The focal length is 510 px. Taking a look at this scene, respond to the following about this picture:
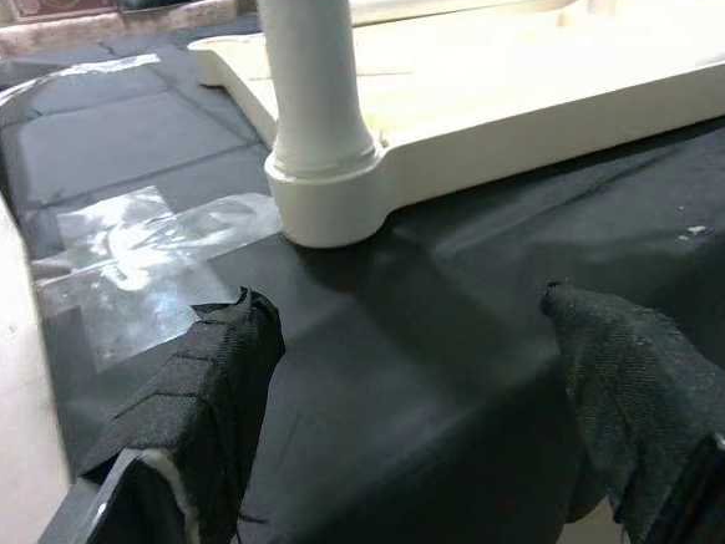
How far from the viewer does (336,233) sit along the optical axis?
20.1 cm

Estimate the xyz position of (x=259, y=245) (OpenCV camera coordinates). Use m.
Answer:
(-0.043, -0.011, 0.213)

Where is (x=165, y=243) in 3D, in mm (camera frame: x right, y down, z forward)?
(-85, -12, 221)

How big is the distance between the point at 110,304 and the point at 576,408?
16.4 centimetres

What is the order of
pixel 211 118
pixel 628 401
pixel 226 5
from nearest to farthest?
pixel 628 401, pixel 211 118, pixel 226 5

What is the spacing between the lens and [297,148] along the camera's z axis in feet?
0.622

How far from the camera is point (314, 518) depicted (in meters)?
0.114

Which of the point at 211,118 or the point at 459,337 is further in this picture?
the point at 211,118

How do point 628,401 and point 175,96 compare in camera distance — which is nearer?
point 628,401

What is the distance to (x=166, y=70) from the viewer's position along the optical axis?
1.783ft

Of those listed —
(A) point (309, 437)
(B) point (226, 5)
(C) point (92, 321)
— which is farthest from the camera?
(B) point (226, 5)

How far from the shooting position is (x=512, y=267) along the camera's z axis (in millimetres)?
187

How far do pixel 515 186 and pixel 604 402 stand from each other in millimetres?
172

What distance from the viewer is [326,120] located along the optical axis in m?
0.185

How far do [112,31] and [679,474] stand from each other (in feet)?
3.992

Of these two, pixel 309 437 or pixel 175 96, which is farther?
pixel 175 96

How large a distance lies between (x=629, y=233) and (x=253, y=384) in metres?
0.170

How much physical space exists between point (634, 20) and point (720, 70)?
0.273 meters

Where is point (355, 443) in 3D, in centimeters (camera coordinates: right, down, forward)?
(-0.2, 4.3, 12.8)

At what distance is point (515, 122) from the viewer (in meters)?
0.212

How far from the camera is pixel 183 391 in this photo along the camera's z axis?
68 millimetres

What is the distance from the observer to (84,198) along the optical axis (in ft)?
0.893
